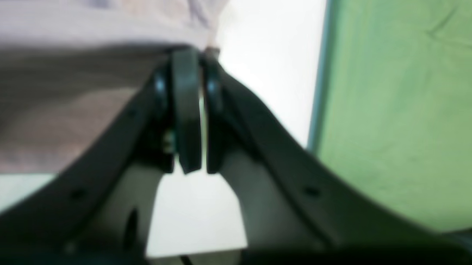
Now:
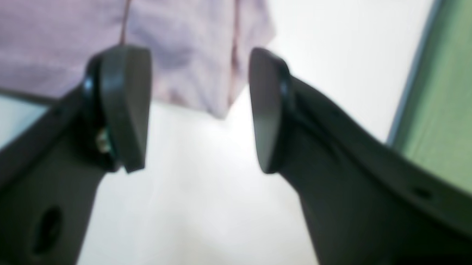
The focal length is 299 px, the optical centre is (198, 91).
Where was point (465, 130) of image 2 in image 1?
[382, 81]
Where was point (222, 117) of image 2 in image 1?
hidden
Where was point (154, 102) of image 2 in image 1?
hidden
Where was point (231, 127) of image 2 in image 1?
hidden
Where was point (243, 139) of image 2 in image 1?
hidden
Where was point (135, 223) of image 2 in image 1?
hidden
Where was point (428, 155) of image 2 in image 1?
[354, 103]
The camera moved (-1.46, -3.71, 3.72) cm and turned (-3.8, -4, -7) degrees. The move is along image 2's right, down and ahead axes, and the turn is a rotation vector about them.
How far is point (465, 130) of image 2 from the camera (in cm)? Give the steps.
Match in image 1: (382, 81)
Lens distortion: small
Without the rotation = (382, 81) rotated by (3.8, 4, 7) degrees = (414, 85)
Parallax in x = 414 - 465 = -51 px
Pixels from centre = 414 - 198 = 216 px
Depth = (focal length * move right - pixels from centre * move ahead) / parallax = (299 * (-1.46) - 216 * 3.72) / (-51) = (-436.54 - 803.52) / (-51) = -1240.06 / (-51) = 24.3 cm
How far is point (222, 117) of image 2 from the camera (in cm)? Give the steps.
Match in image 1: hidden, so can't triangulate
Depth ~ 16.4 cm
